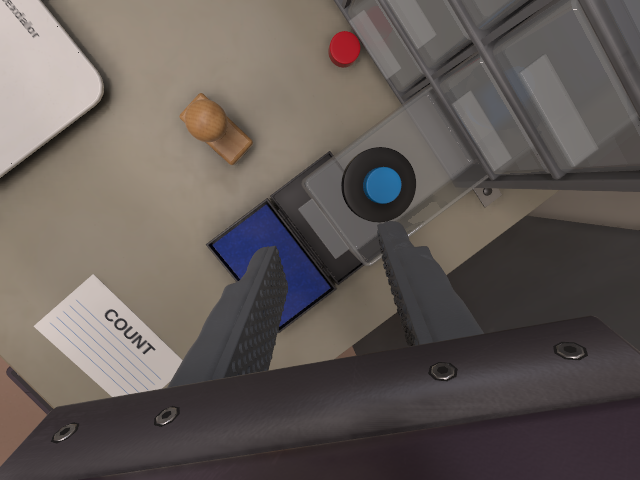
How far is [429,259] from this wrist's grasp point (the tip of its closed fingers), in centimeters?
6.4

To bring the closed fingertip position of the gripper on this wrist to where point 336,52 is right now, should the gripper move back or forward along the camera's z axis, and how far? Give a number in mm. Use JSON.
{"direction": "forward", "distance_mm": 158}

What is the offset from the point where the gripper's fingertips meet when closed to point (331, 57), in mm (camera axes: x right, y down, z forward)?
(5, -175, 163)

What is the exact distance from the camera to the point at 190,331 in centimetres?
37.9

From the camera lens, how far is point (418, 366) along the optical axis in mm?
67

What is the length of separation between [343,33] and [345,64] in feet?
0.085

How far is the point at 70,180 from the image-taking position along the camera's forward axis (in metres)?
0.347

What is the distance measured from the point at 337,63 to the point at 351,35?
2.6cm

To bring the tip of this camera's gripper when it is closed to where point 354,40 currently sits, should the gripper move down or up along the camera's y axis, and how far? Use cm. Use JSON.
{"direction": "up", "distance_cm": 18.8}

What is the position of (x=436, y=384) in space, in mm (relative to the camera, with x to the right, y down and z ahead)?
(19, 24, 62)

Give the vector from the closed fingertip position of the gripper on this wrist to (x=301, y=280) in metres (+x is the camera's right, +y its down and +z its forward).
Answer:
(-0.023, 0.031, 0.181)

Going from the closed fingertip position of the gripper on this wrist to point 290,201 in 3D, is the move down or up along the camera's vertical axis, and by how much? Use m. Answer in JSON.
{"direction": "up", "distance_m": 0.045}

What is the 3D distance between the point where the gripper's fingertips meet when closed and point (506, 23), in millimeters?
148

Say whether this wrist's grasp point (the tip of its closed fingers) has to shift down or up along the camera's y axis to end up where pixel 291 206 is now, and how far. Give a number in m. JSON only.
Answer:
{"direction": "up", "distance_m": 0.041}

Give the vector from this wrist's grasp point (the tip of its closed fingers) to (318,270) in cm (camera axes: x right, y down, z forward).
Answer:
(-0.7, 2.2, 19.5)

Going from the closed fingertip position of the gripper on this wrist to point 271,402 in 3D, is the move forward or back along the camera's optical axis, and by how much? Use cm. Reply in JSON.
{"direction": "back", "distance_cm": 11.8}

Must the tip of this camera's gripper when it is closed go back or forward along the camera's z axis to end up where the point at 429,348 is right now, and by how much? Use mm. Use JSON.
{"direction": "back", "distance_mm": 114}

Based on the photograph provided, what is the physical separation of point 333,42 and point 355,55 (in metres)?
0.023

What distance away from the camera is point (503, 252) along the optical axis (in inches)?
26.43

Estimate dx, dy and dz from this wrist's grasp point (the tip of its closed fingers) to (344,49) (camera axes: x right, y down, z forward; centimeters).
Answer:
(1.7, -18.0, 15.8)
